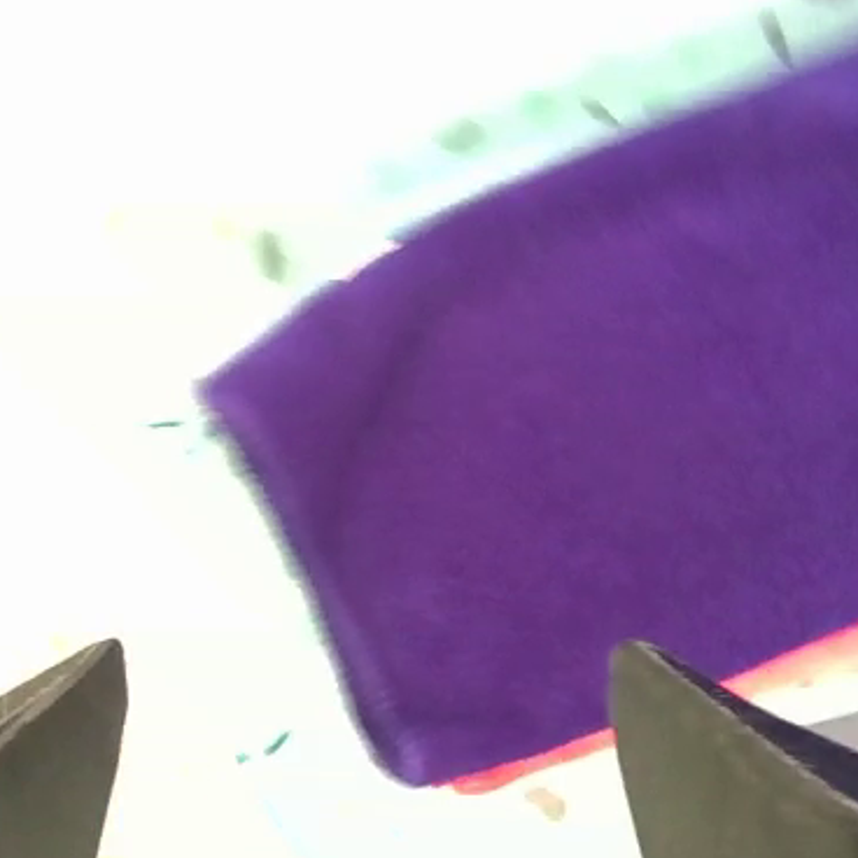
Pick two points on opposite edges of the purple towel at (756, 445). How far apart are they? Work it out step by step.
Physical span ≈ 17.2 cm
Opposite edges: (633, 139), (831, 629)
Span in pixels = √((831 − 633)² + (629 − 139)²) = 528 px
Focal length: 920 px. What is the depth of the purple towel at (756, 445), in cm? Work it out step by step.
Distance from the camera = focal length × physical span / span in pixels = 920 × 17.2 / 528 = 30.0 cm
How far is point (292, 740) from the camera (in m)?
0.361
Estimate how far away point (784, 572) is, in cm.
30.1
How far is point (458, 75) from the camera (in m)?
0.309
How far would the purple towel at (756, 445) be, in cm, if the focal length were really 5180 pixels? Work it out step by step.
Distance from the camera = focal length × physical span / span in pixels = 5180 × 17.2 / 528 = 168.7 cm
